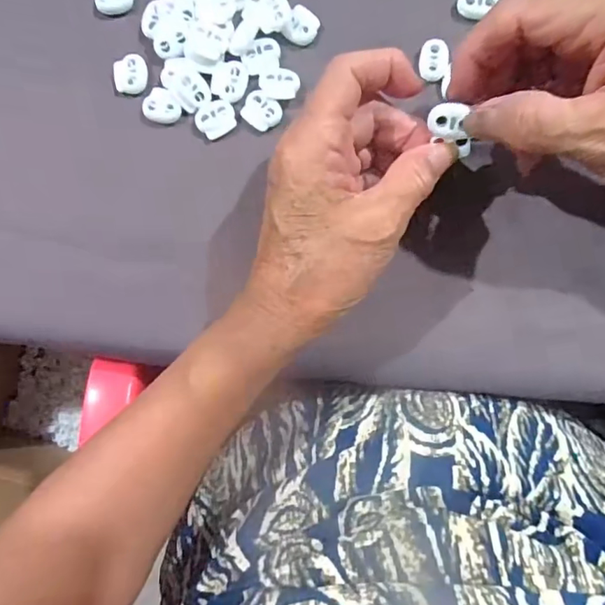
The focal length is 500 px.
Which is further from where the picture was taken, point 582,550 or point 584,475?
point 584,475

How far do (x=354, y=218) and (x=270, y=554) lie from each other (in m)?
0.16

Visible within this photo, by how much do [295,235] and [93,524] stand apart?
0.16m

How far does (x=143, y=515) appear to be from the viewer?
23.8cm

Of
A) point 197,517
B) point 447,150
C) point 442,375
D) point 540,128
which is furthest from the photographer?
point 197,517

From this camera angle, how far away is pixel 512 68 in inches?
8.69

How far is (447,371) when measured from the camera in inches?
10.55

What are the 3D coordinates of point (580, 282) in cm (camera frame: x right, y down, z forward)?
(14.2, -1.0, 25.7)

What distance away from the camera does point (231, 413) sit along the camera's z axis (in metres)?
0.23

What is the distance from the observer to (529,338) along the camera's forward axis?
26.2 centimetres

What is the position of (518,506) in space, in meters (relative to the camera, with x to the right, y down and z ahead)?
(0.097, 0.091, 0.227)

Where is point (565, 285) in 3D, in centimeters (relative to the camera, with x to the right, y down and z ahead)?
(13.5, -0.9, 25.8)

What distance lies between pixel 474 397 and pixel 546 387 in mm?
37

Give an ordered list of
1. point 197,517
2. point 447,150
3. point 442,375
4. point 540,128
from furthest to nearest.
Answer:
point 197,517 → point 442,375 → point 447,150 → point 540,128

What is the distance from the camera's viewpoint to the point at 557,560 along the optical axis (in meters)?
0.20

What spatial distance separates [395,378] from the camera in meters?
0.27

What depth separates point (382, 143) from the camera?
0.24 metres

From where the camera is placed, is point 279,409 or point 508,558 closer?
point 508,558

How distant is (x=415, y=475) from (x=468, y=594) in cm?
6.0

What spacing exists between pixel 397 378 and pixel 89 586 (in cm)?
17.9

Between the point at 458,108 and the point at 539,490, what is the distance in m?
0.18

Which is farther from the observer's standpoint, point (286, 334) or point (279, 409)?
point (279, 409)

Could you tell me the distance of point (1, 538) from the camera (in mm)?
240
